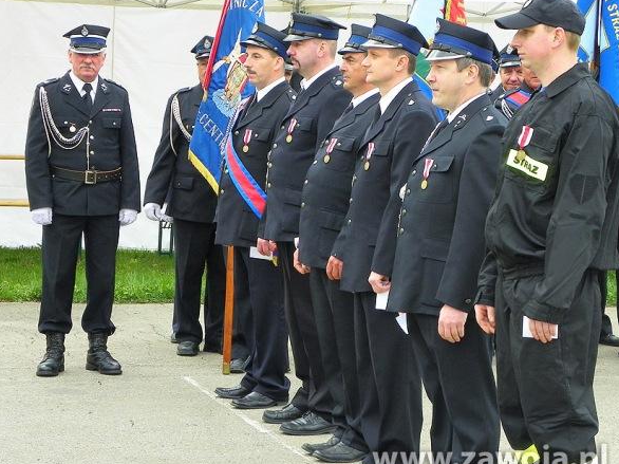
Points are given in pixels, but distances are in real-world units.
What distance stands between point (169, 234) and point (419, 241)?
9.29 meters

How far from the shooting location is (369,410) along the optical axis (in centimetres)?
554

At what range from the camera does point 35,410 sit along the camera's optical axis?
6792 mm

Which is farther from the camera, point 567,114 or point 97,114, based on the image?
point 97,114

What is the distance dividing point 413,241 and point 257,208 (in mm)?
2314

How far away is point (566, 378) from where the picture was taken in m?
4.03

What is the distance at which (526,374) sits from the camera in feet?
13.4

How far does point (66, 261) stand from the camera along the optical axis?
25.8ft

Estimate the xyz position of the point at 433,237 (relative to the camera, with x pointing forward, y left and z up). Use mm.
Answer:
(4757, -486, -21)

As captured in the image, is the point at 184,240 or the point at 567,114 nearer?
the point at 567,114

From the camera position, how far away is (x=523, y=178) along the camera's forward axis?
4120mm

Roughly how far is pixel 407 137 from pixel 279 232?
1.43 metres

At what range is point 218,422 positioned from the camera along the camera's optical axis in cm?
660

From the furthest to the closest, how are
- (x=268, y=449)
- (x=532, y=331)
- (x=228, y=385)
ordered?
(x=228, y=385), (x=268, y=449), (x=532, y=331)

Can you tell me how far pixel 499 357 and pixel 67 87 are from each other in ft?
14.7

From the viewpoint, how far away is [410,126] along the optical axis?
526cm

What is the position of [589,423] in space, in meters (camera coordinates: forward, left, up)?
(4.07, -0.94, -0.64)

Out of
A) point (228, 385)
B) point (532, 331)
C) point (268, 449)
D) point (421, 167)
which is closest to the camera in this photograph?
point (532, 331)

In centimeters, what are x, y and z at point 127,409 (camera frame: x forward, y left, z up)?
(688, 103, -101)

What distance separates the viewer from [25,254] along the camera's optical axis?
1315 centimetres

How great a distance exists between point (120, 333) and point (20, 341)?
2.66ft

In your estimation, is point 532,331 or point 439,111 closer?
point 532,331

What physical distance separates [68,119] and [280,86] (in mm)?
1586
